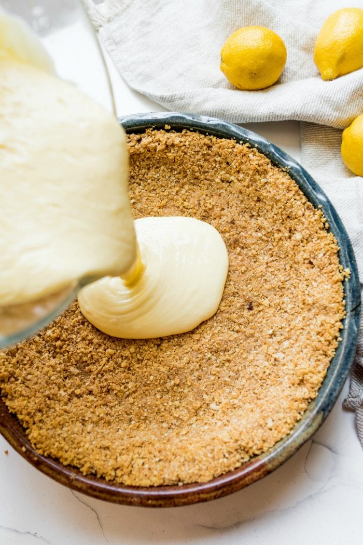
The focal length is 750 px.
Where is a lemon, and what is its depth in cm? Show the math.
Location: (253, 57)
Endpoints: (224, 75), (282, 41)
Apparent size = √((282 − 224)² + (75 − 41)²) = 67 px
Actual size ≈ 6.2 cm
Depth = focal length × actual size ÷ apparent size = 750 × 6.2 ÷ 67 = 69.4 cm
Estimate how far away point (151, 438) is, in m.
0.663
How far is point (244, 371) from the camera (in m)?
0.678
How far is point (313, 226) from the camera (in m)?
0.657
